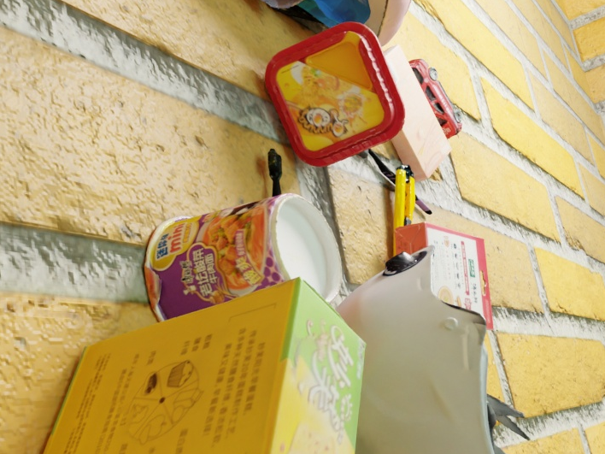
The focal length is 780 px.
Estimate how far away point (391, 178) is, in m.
0.926
